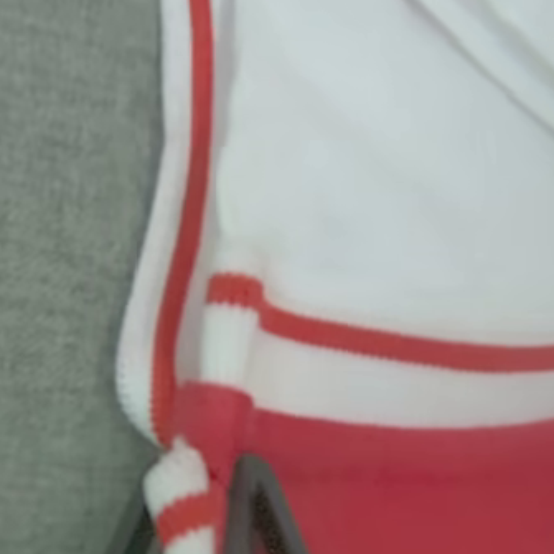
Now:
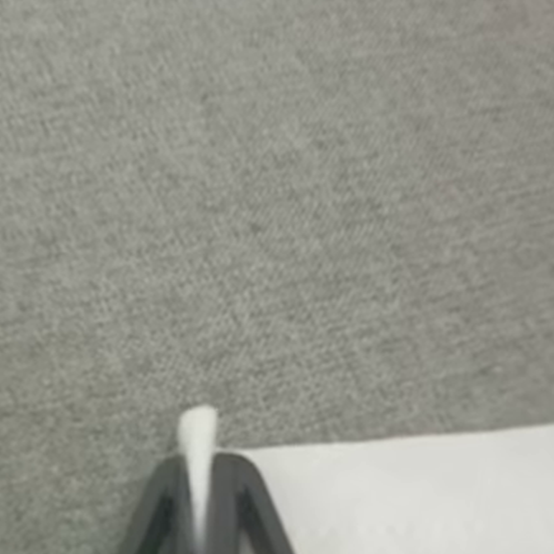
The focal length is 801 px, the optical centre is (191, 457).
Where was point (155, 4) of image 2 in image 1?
out of view
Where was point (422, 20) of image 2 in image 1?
out of view
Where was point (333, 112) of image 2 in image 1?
out of view
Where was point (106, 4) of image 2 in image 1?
out of view
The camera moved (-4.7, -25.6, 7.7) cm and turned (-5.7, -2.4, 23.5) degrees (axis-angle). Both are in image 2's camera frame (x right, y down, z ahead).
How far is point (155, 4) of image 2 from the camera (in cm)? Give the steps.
Same point in image 1: out of view, so can't triangulate
Depth by eye ≈ 12.4 cm
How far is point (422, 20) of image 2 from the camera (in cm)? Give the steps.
Same point in image 1: out of view, so can't triangulate
Depth by eye ≈ 12.8 cm
